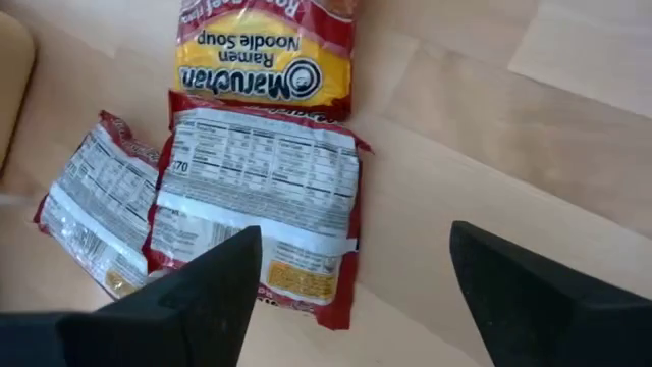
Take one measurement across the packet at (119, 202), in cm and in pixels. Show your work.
Physical span ≈ 10.0 cm
Endpoints: (79, 263), (155, 150)
Span in the image = √((155 - 79)² + (263 - 150)²) = 136 px
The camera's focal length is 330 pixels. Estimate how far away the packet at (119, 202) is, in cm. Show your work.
Distance = focal length · physical span / span in the image = 330 · 10.0 / 136 = 24.3 cm
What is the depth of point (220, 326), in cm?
7.1
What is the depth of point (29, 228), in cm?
32.5
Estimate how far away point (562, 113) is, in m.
0.157
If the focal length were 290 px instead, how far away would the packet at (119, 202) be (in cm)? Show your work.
Distance = focal length · physical span / span in the image = 290 · 10.0 / 136 = 21.3 cm
